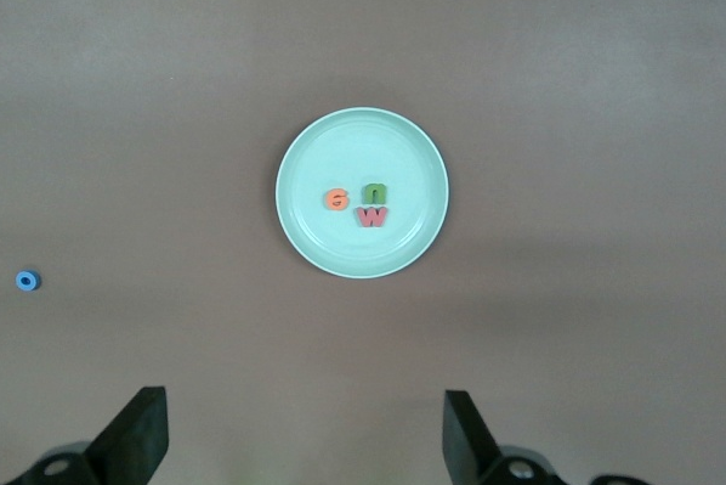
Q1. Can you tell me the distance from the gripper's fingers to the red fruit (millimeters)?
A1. can't see any red fruit

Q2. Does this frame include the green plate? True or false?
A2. true

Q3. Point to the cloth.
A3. not in this picture

